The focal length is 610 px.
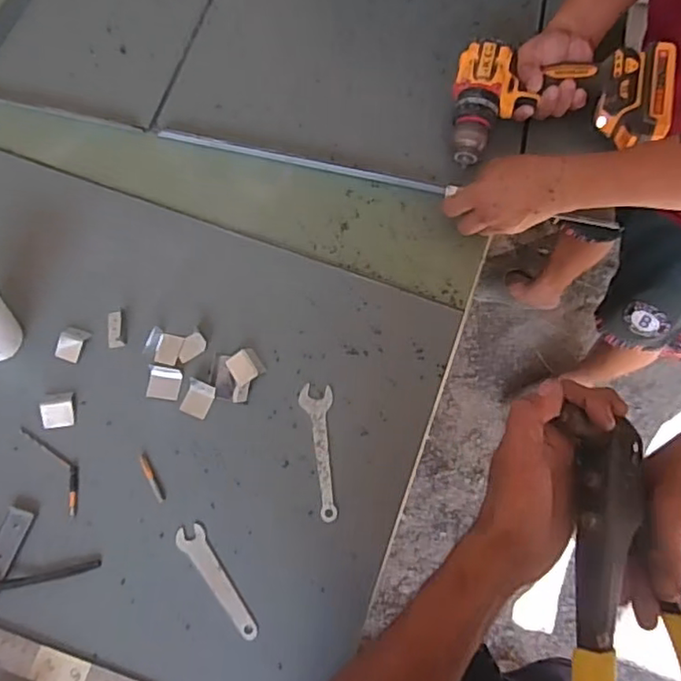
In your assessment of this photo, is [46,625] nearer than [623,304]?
Yes

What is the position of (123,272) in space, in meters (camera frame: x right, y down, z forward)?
(-0.244, -0.076, 0.685)

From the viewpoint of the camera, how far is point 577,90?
721mm

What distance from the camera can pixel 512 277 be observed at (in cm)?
164.3

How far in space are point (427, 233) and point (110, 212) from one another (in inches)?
14.59

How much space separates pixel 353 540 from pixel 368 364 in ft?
0.576

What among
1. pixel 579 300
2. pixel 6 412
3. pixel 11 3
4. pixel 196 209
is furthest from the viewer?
pixel 579 300

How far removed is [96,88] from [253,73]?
0.202 metres

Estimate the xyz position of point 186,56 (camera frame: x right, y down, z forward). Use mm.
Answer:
(-206, -379, 807)

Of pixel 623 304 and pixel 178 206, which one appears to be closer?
pixel 178 206

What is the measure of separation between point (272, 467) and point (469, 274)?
0.305 meters

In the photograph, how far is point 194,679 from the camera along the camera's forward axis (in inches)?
21.37

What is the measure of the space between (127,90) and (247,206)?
240 mm

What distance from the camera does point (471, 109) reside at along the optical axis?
28.17 inches

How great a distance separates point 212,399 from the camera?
0.628 meters

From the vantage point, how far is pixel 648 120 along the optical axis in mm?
678

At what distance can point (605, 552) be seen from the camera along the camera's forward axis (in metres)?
0.392

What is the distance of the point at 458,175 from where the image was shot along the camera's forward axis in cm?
73.1

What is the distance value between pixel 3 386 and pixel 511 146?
25.22 inches

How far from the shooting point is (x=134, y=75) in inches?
30.97

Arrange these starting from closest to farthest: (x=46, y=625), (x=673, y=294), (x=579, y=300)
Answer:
(x=46, y=625) < (x=673, y=294) < (x=579, y=300)

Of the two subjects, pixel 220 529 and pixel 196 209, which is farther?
pixel 196 209

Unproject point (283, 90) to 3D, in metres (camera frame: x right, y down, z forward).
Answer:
(-0.074, -0.323, 0.786)
